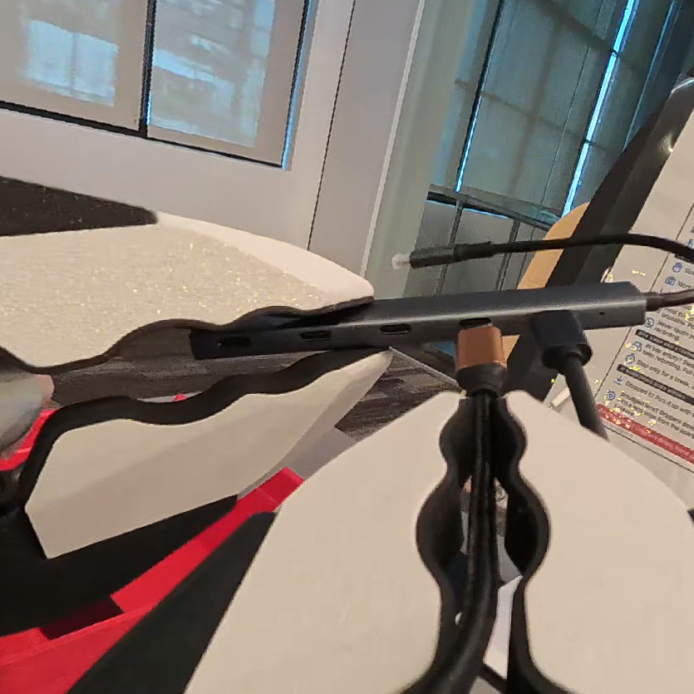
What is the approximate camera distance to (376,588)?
81mm

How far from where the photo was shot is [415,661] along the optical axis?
6.9 centimetres

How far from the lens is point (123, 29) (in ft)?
9.880

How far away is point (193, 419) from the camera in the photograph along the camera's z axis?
0.537 ft

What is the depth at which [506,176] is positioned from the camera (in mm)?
4935
